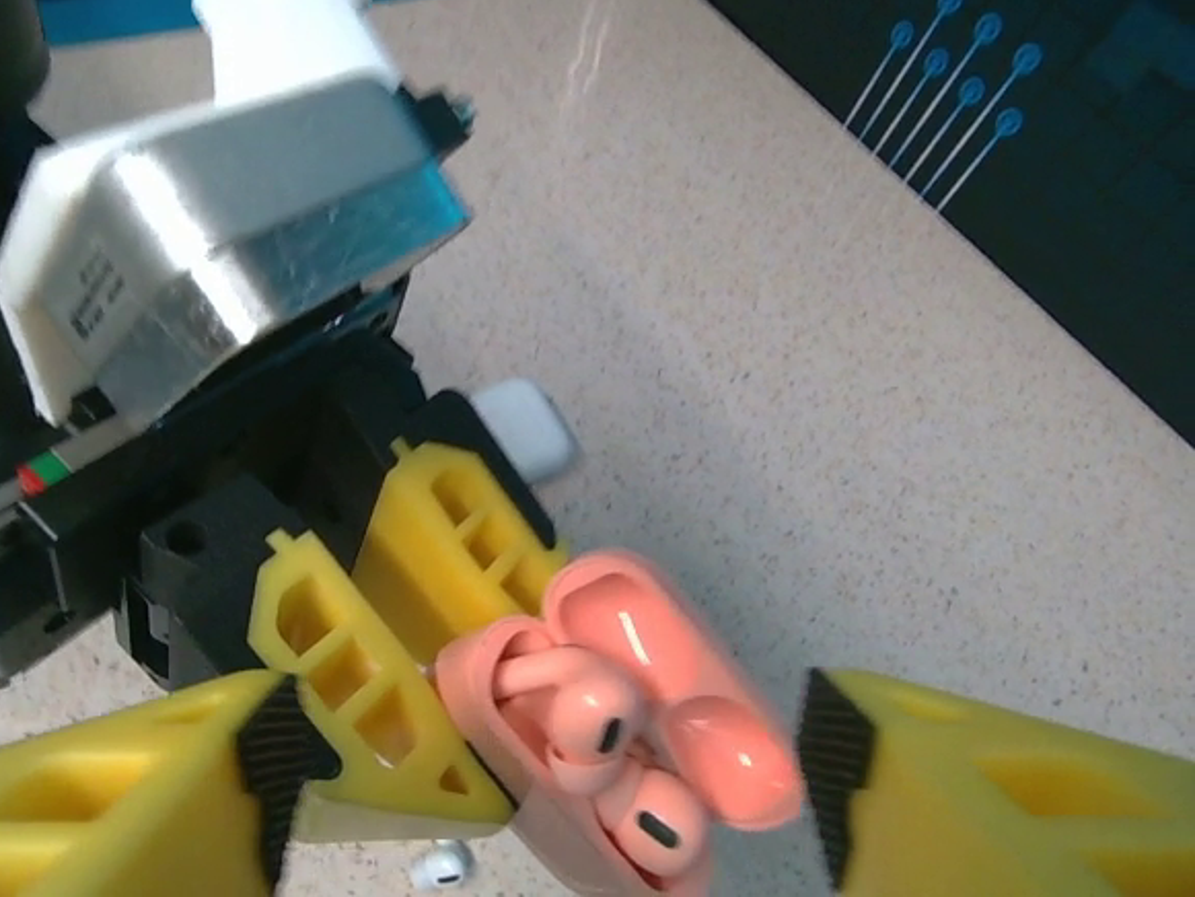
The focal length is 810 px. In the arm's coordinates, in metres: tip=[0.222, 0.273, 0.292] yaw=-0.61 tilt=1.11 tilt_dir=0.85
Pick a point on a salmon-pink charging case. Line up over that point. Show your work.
Salmon-pink charging case: at (712, 731)
Going straight down, the gripper lands at: (485, 802)
Gap right in the picture ~ 0.038 m
Gap up in the picture ~ 0.011 m
Picture right, in the arm's axes = (cos(yaw), sin(yaw)) = (cos(-0.61), sin(-0.61)) = (0.820, -0.573)
Picture up, in the arm's axes = (-sin(yaw), cos(yaw)) = (0.573, 0.820)
Move = gap right * picture right + gap up * picture up = 0.038 * (0.820, -0.573) + 0.011 * (0.573, 0.820) = (0.037, -0.013) m
Target = tip + move = (0.222, 0.273) + (0.037, -0.013) = (0.259, 0.260) m
Length of the move = sqrt(0.037**2 + (-0.013)**2) = 0.039 m
Lined up to begin with (within 0.02 m)? 0.039 >= 0.02, so no
